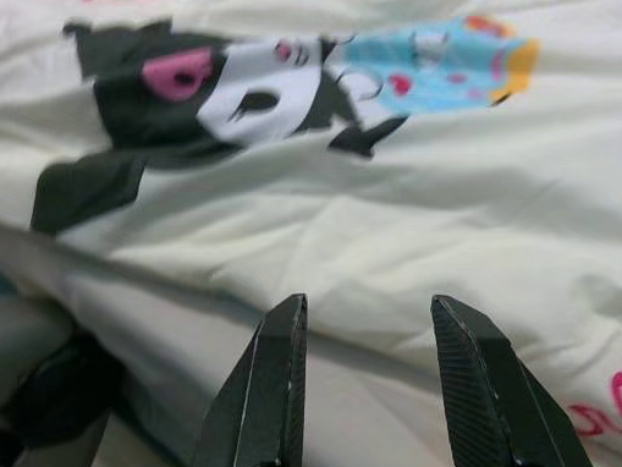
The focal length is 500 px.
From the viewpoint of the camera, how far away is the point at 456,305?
4.09 inches

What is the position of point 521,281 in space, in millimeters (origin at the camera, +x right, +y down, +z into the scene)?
(85, 20, 202)

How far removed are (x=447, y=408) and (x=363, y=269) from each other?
136 mm

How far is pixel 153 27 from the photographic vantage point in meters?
0.334

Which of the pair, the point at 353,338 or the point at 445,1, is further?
the point at 445,1

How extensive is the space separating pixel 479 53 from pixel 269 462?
1.002 feet

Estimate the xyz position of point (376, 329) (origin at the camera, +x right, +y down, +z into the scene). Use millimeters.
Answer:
(28, 42, 213)

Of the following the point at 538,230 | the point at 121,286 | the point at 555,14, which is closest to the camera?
the point at 538,230

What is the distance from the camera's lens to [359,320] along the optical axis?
0.218m

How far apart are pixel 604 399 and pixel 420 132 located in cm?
15.2

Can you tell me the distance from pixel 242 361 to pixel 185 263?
170mm

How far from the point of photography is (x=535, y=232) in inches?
8.49

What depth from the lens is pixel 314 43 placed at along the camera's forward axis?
0.296 meters

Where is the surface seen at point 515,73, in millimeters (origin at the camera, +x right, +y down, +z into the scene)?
(122, -95, 302)

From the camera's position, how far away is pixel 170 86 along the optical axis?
0.284m

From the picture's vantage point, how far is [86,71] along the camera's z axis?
0.303 meters

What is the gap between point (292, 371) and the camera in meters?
0.083

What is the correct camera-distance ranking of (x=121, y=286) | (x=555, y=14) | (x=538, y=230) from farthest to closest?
(x=555, y=14) > (x=121, y=286) > (x=538, y=230)

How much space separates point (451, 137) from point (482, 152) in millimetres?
18

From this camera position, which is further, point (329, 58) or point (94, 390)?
point (94, 390)

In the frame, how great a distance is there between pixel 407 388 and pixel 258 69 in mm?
190

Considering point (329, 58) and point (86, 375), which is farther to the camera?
point (86, 375)

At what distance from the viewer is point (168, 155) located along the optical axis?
0.869 feet
